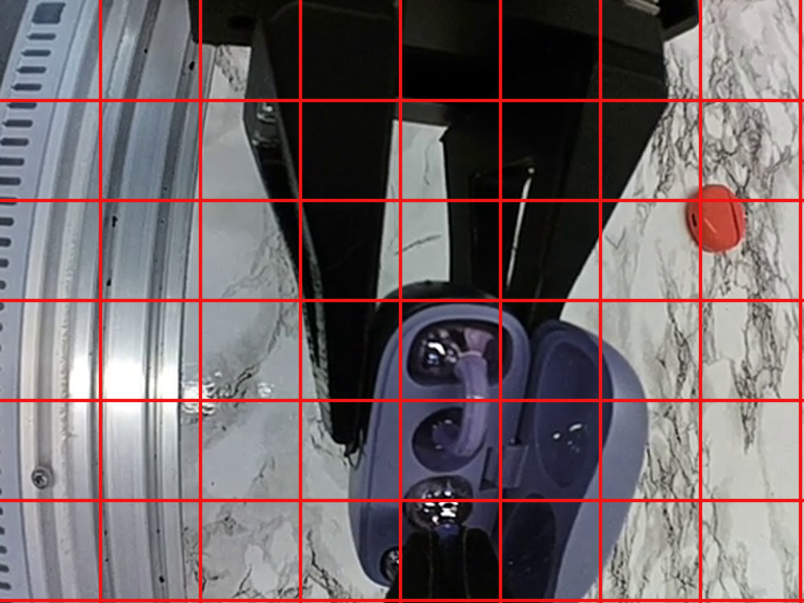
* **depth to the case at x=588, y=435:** 3.4 inches
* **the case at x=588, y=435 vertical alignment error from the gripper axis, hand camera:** 1.0 inches up
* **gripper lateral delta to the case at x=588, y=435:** 0.9 inches right
